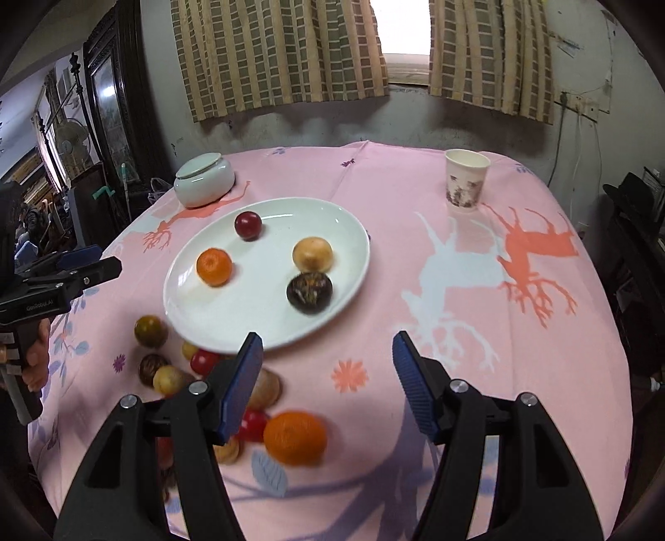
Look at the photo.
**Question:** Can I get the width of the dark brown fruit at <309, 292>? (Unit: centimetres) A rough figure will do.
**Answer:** Approximately 5cm.

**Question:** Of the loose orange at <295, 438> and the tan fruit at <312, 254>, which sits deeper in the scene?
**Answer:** It's the tan fruit.

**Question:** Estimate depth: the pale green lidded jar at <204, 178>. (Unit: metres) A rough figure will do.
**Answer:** Estimated at 0.44m.

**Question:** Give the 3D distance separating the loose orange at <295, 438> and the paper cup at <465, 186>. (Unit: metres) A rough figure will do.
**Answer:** My estimate is 0.36m.

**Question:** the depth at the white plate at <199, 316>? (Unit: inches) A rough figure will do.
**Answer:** Roughly 10in from the viewpoint.

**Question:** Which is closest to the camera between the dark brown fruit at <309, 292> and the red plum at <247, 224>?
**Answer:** Going with the dark brown fruit.

